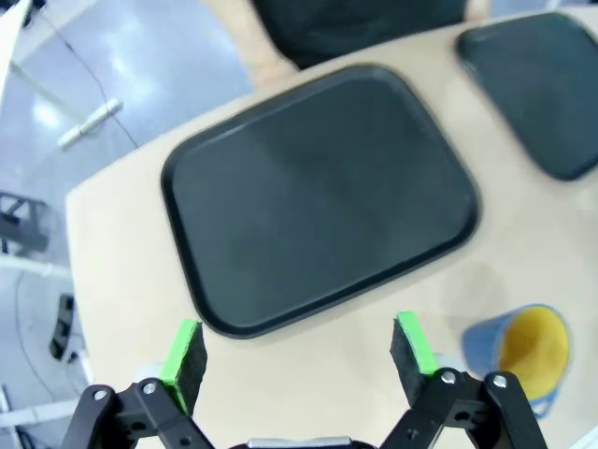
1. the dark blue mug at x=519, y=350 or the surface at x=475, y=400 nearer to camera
The surface at x=475, y=400.
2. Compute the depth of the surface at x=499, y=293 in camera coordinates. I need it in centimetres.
Roughly 32.2 cm.
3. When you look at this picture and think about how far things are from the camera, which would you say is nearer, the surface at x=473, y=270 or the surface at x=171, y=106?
The surface at x=473, y=270.
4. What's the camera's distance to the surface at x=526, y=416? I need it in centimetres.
Roughly 6.9 cm.
